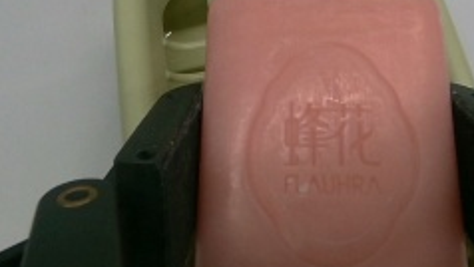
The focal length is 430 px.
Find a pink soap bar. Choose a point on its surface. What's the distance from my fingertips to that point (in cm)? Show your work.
Where the fingertips would meet: pixel (311, 118), depth ≈ 11.4 cm
Pink soap bar: pixel (331, 240), depth ≈ 7.5 cm
Forward = object depth - fingertip depth = 7.5 - 11.4 = -3.9 cm
Right of the fingertips ≈ 0.0 cm
Down from the fingertips ≈ 1.9 cm
Straight-line distance = √(forward² + right² + down²) = √((-3.9)² + 0.0² + 1.9²) = 4.3 cm
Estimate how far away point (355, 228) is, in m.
0.076
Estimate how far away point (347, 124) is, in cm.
8.0
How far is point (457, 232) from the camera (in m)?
0.079
